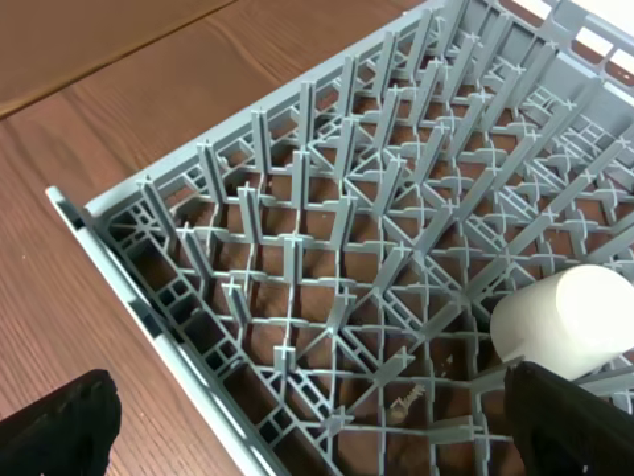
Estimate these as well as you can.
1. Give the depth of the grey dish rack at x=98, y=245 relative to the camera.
27.8 centimetres
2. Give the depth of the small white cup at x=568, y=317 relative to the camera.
27.1 centimetres
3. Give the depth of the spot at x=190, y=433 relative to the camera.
32.2 centimetres
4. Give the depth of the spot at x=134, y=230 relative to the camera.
38.2 centimetres
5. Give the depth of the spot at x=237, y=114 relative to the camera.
42.5 centimetres
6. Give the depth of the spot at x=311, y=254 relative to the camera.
38.9 centimetres
